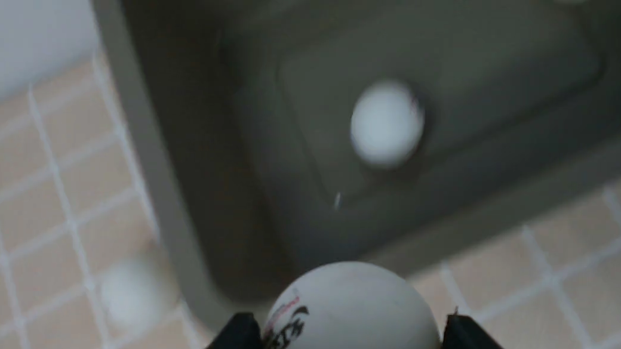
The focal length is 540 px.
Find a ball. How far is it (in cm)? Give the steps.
Location: (387, 115)
Edge pixels: (387, 80), (387, 168)
Apparent size = 168 − 80 = 88 px
True size ≈ 4.6 cm
Depth = focal length × true size ÷ apparent size = 540 × 4.6 ÷ 88 = 28.2 cm
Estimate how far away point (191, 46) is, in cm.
30.5
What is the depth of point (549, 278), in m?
0.28
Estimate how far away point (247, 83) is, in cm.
33.2
